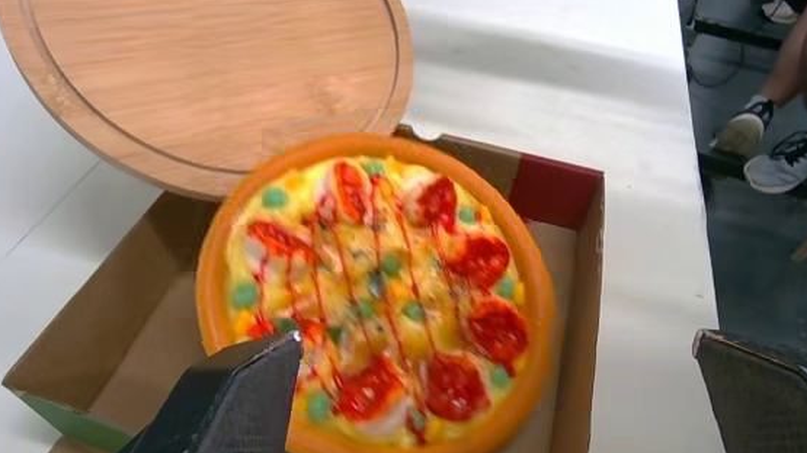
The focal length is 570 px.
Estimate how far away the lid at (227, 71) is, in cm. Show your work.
Actual size ≈ 18.0 cm
Edges: (22, 71), (410, 71)
Size in the image = 410 − 22 = 388 px
Distance = focal length × actual size / size in the image = 570 × 18.0 / 388 = 26.4 cm
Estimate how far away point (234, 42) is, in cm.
28.5
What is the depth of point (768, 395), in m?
0.079
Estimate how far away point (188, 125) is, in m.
0.266
